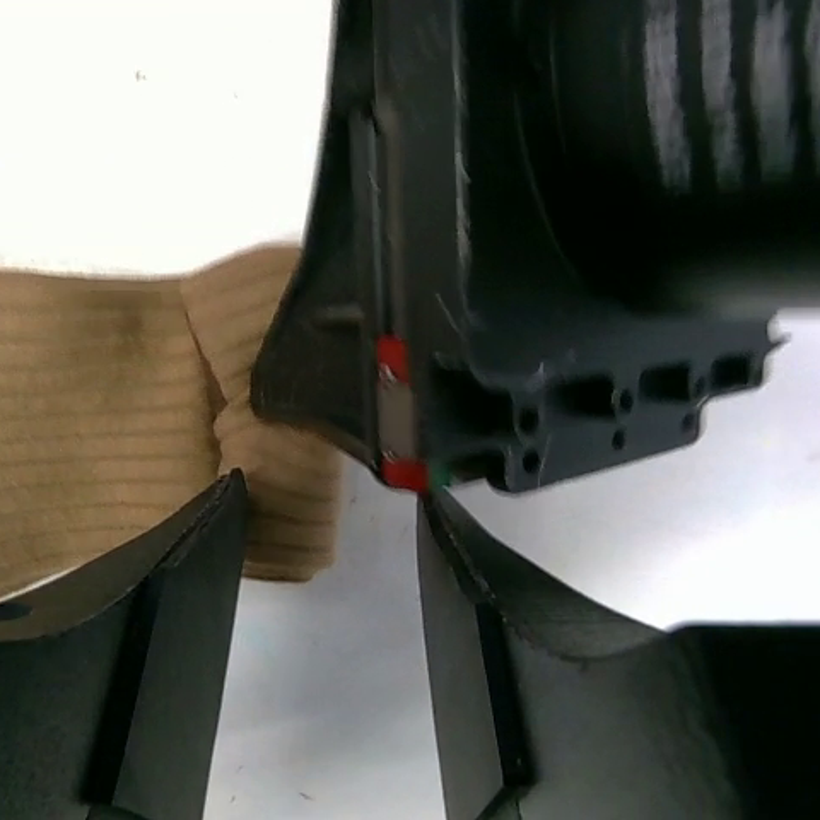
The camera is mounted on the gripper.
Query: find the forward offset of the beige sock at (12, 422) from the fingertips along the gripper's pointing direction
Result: The beige sock at (12, 422) is 19 mm ahead.
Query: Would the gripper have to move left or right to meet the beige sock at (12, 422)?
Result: Confirmed: left.
